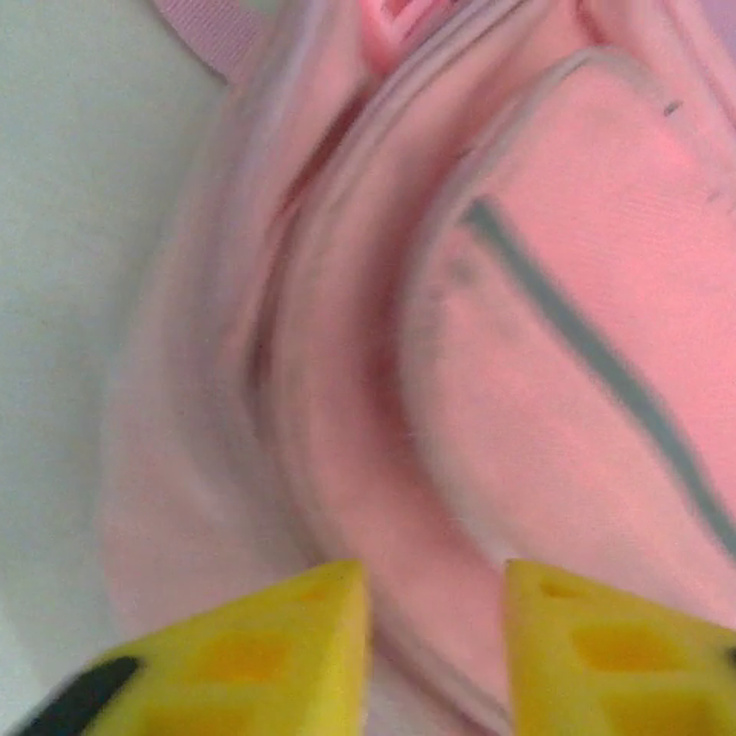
Viewed through the wrist-mounted camera, the pink strap seen at column 220, row 29 is displaced vertically from the gripper's boresight by 0.083 m up.
To be in line with the pink strap seen at column 220, row 29, the fingertips should slide 0.066 m to the left.
The fingertips would draw even with the pink strap seen at column 220, row 29 after a forward move of 0.143 m.
